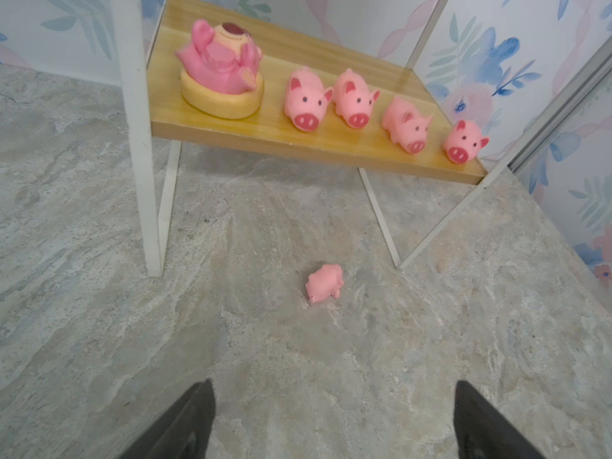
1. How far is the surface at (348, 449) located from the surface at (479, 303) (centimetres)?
26.2 cm.
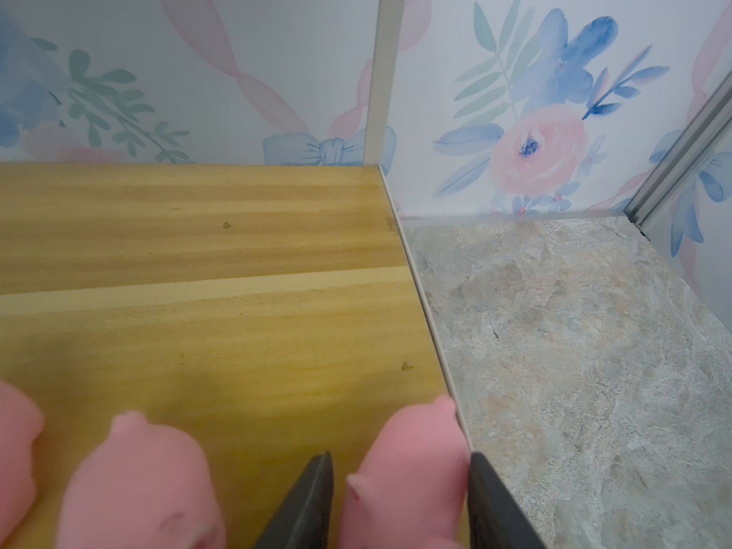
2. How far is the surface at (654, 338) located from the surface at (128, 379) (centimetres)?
47.2 cm.
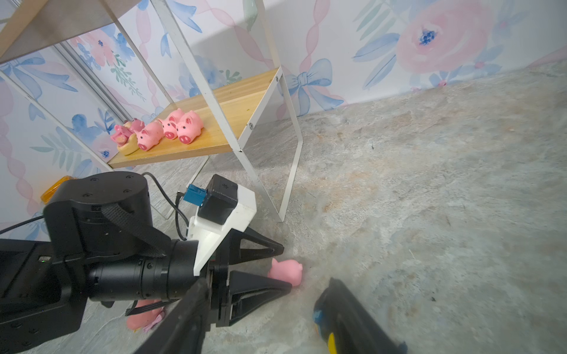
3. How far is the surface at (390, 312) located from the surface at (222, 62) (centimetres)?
59.3 cm.
